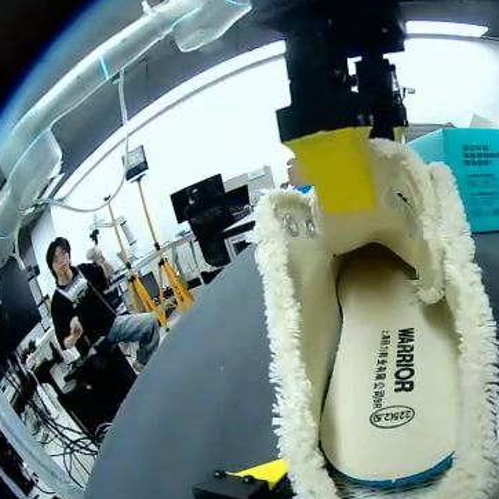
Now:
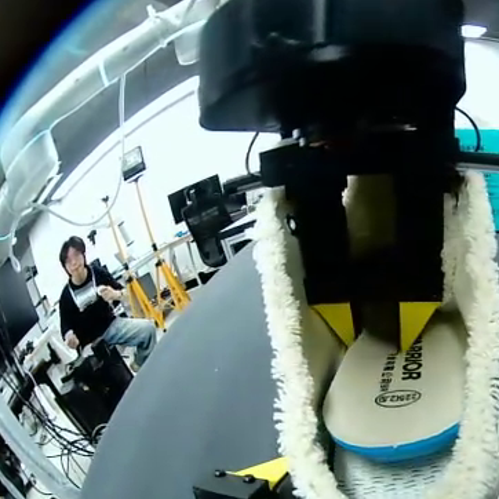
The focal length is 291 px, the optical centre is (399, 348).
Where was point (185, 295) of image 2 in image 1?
[187, 294]
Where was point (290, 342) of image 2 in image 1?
[288, 346]
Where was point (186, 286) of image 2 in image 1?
[189, 285]
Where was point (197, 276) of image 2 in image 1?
[200, 275]
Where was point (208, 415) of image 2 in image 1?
[210, 415]
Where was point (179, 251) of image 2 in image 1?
[182, 250]
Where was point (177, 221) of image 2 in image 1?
[179, 220]
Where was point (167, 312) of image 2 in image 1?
[170, 311]
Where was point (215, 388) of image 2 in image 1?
[217, 388]
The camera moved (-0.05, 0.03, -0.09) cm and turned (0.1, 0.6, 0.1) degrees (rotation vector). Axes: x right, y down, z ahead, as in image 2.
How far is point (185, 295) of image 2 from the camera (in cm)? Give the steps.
In image 1: (187, 294)
Lens distortion: too large to triangulate
Estimated depth ≈ 233.6 cm
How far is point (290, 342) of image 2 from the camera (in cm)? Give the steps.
In image 1: (288, 346)
Lens distortion: too large to triangulate
Estimated depth ≈ 9.5 cm
